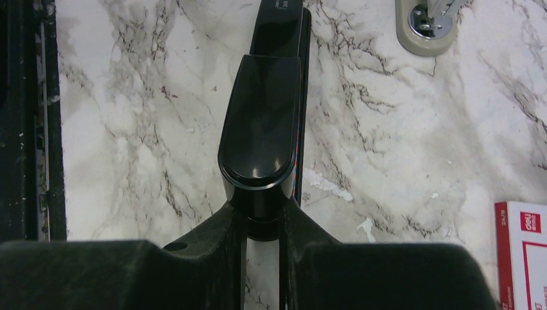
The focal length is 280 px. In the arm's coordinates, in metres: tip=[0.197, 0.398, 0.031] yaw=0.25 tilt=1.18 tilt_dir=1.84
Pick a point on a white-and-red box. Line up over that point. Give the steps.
White-and-red box: pixel (521, 217)
Spot straight below the gripper: (265, 192)
Offset right in the picture ≈ 0.136 m
Offset up in the picture ≈ -0.014 m
Picture right, in the arm's axes = (cos(yaw), sin(yaw)) = (cos(0.25), sin(0.25)) = (0.969, 0.247)
Picture up, in the arm's axes = (-sin(yaw), cos(yaw)) = (-0.247, 0.969)
Move = offset right · picture right + offset up · picture up = 0.136 · (0.969, 0.247) + (-0.014) · (-0.247, 0.969) = (0.135, 0.020) m
Goal = tip + move = (0.197, 0.398) + (0.135, 0.020) = (0.332, 0.418) m
Length of the move = √(0.135² + 0.020²) = 0.136 m
Lined up to begin with (within 0.02 m)? 0.136 ≥ 0.02, so no
